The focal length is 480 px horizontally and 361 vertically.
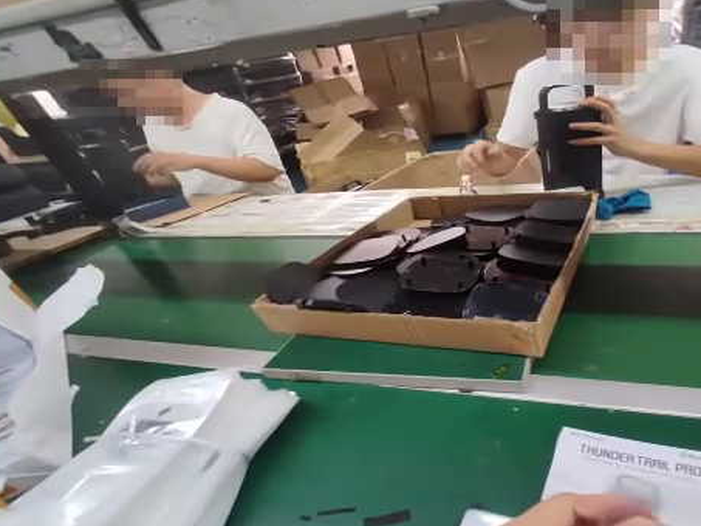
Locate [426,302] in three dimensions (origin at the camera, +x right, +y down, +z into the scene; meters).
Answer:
(0.086, 0.059, 0.540)

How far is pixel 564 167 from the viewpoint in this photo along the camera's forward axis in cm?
80.7

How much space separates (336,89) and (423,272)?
469.0cm

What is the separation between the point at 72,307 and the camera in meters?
0.612

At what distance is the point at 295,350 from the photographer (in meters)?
0.596

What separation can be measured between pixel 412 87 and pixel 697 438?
5304 millimetres

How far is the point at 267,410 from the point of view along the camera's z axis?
0.476 metres

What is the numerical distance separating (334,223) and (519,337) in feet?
2.231

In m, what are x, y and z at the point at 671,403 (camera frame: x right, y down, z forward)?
(0.275, 0.162, 0.361)

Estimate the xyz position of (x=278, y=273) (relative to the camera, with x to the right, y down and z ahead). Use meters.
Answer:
(-0.090, 0.020, 0.693)

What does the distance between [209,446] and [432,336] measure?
0.225 metres

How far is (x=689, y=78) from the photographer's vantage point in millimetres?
829

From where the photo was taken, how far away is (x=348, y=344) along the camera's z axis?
0.569m

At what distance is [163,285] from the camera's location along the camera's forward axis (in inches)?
55.40

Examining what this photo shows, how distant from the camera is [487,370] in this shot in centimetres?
45.3

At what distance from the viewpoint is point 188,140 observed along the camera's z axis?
5.671ft
